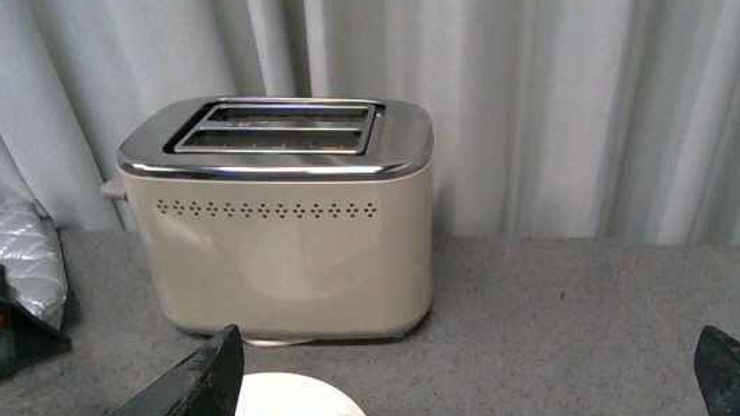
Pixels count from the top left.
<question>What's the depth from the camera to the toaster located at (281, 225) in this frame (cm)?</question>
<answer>42.4 cm</answer>
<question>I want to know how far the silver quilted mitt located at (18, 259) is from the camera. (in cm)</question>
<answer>56.0 cm</answer>
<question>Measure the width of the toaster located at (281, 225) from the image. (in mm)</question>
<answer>234 mm</answer>
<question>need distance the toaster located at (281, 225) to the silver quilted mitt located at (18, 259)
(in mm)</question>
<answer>335 mm</answer>
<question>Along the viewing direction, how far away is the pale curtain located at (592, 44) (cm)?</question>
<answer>54.8 cm</answer>
